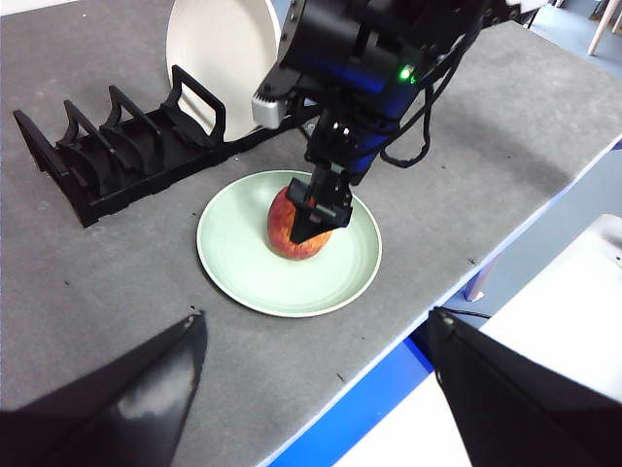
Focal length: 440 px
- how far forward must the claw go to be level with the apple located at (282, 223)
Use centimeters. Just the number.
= 30.3
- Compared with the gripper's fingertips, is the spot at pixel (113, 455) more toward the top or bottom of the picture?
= bottom
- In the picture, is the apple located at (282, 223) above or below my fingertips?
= above
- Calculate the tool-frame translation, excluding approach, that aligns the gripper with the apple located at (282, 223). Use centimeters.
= left 3.6 and down 7.3
